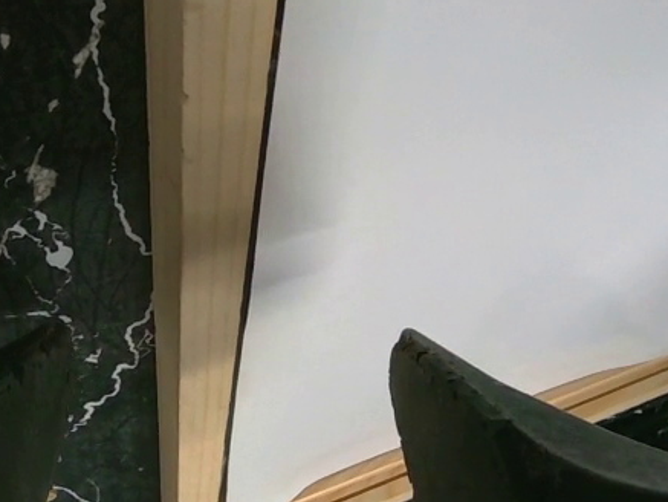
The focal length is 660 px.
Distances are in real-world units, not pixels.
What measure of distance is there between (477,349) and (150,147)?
0.632 ft

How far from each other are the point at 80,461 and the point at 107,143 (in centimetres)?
12.9

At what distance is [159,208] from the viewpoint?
0.435 ft

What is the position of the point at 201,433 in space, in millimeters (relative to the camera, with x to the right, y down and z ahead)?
(-38, 52, 185)

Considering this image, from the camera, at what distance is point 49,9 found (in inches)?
3.93

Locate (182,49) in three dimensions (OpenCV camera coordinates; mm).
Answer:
(-23, -30, 97)

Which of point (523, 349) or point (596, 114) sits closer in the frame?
point (596, 114)

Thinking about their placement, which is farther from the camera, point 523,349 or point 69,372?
point 523,349

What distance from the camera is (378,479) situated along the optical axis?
33.4 centimetres

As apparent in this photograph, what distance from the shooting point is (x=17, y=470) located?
0.105 metres

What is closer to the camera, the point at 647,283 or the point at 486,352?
the point at 486,352

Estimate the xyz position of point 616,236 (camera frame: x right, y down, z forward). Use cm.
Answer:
(10.6, -0.5, 26.7)

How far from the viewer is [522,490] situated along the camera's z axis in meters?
0.085

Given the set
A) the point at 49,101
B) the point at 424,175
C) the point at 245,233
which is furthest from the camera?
the point at 424,175

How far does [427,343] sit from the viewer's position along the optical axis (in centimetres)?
13.2

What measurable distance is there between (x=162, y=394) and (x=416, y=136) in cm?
10.1

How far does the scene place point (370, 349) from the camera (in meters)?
0.238

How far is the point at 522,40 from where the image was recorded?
160 mm

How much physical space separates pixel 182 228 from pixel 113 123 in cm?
2.4

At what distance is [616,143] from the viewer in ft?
0.706

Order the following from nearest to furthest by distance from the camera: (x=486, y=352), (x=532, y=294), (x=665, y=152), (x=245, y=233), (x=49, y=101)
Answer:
1. (x=49, y=101)
2. (x=245, y=233)
3. (x=665, y=152)
4. (x=532, y=294)
5. (x=486, y=352)

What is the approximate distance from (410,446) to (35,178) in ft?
0.298
